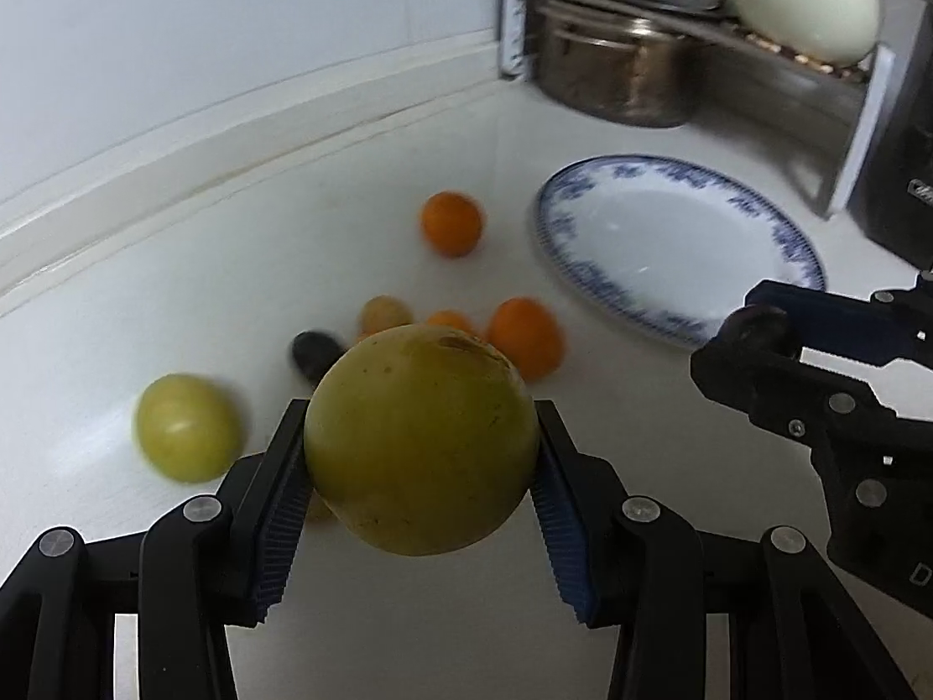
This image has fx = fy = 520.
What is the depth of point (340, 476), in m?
0.084
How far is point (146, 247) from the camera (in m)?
0.335
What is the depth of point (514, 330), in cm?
23.0
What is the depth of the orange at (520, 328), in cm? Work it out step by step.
True span ~ 4.0 cm
Edges: (499, 306), (557, 367)
Span in the image = sqrt((557 - 499)**2 + (367 - 306)**2) = 84 px
Distance = focal length * true span / span in the image = 520 * 4.0 / 84 = 24.8 cm
